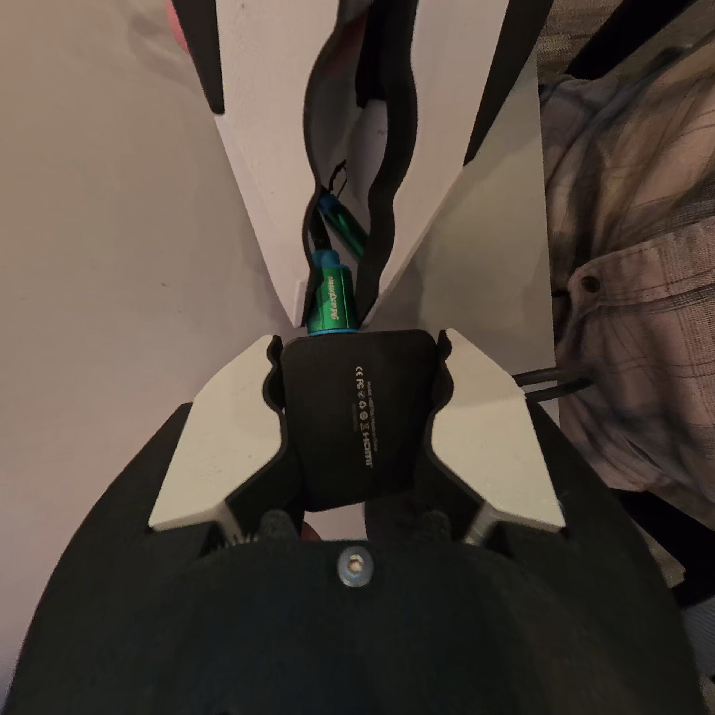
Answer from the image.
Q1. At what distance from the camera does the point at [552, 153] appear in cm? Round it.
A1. About 25 centimeters.

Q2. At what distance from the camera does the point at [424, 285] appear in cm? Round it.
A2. About 20 centimeters.

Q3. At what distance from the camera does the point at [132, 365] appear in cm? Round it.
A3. About 18 centimeters.

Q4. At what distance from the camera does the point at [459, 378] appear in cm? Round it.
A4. About 10 centimeters.

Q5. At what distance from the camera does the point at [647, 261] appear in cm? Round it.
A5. About 17 centimeters.

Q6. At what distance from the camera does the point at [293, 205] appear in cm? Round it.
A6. About 8 centimeters.

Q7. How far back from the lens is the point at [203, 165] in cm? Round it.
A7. Roughly 17 centimeters.

